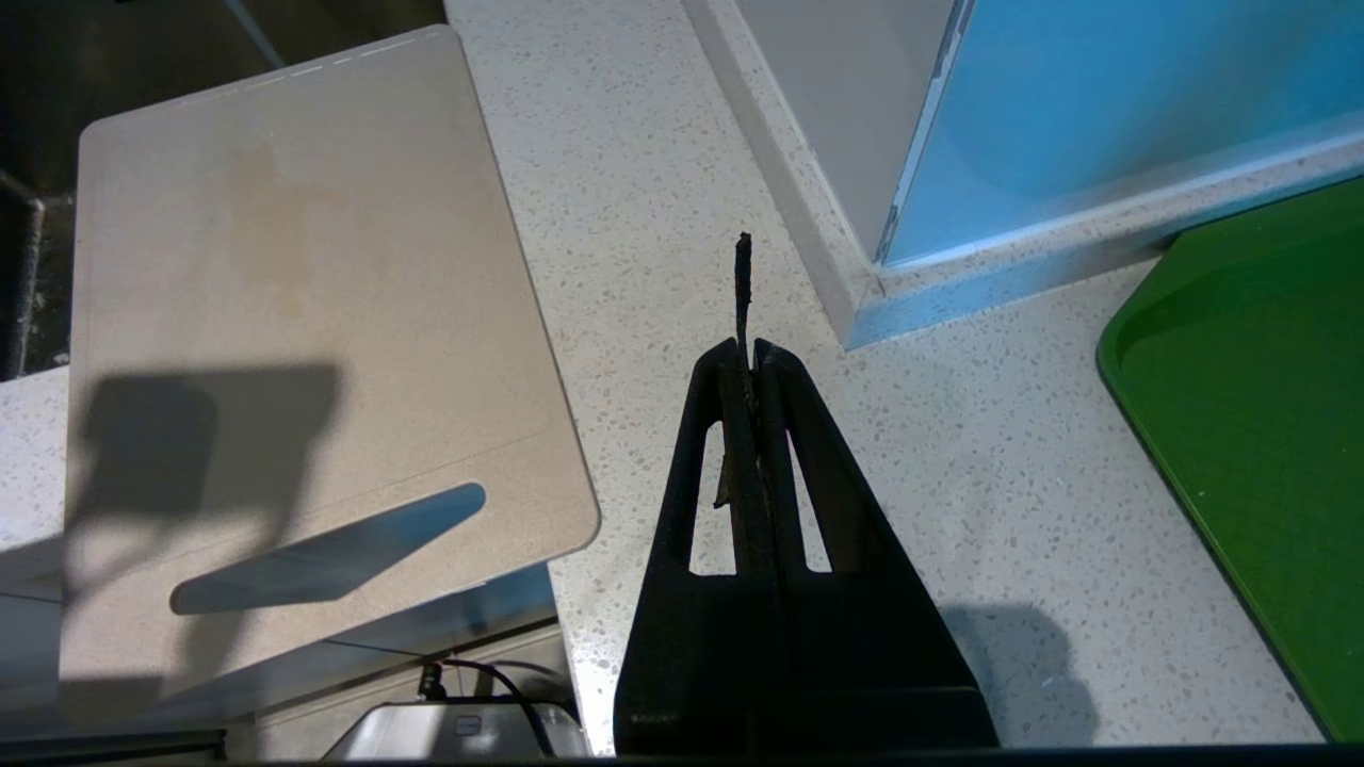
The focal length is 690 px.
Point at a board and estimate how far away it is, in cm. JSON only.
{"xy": [297, 321], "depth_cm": 39.2}
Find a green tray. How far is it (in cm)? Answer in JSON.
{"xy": [1257, 405], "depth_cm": 33.7}
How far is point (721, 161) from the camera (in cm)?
42.4
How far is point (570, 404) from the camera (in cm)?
36.4
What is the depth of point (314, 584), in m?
0.337
